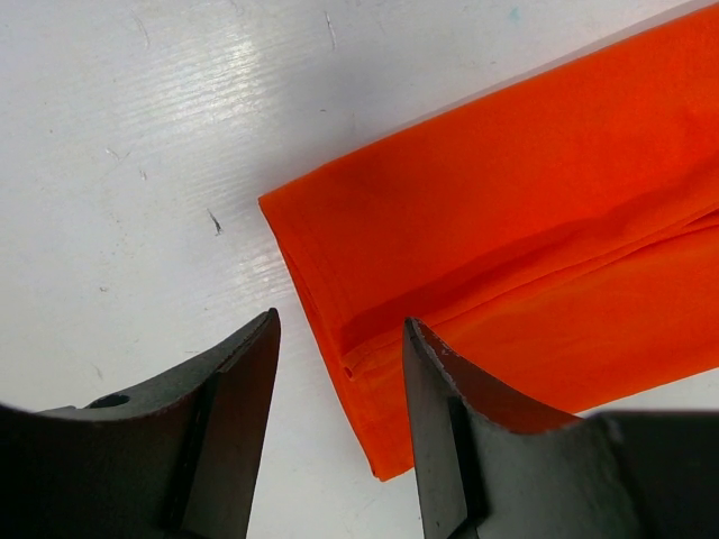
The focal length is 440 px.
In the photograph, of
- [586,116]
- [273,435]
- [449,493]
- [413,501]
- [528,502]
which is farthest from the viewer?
[413,501]

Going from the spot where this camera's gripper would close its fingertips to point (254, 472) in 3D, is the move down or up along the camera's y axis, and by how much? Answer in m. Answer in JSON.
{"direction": "down", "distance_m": 0.036}

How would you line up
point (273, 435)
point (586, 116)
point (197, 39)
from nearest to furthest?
point (197, 39) → point (586, 116) → point (273, 435)

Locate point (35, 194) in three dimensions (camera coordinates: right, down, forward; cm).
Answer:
(-15.3, -3.7, 20.6)

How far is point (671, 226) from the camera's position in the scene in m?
0.248

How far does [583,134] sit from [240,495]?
0.223m

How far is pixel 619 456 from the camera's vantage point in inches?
1.30

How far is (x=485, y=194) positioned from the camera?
0.228 m

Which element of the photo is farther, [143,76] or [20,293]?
[20,293]

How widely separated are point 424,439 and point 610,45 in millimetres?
215

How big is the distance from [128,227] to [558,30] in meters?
0.231

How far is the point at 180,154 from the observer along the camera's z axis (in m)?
0.208

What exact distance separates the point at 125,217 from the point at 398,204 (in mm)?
136

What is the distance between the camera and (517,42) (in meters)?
0.208

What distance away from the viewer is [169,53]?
0.192 metres

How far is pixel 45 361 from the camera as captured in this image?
0.783ft

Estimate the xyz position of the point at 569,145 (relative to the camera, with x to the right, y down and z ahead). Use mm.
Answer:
(108, -65, 223)

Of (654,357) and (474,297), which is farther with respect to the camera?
(654,357)

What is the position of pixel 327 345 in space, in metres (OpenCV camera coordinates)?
(-0.018, 0.042, 0.255)

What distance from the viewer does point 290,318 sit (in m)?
0.248

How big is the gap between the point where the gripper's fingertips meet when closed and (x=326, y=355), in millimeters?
113

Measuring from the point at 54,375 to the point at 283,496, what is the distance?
16.2cm

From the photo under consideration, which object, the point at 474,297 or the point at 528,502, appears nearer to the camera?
the point at 528,502

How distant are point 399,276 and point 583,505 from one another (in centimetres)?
20.2

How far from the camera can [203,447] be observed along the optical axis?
0.080 m

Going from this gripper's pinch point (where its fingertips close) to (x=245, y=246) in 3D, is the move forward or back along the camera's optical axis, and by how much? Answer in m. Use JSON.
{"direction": "forward", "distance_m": 0.080}

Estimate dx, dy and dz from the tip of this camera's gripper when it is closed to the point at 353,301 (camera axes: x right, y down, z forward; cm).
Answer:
(0.4, -0.2, 8.4)
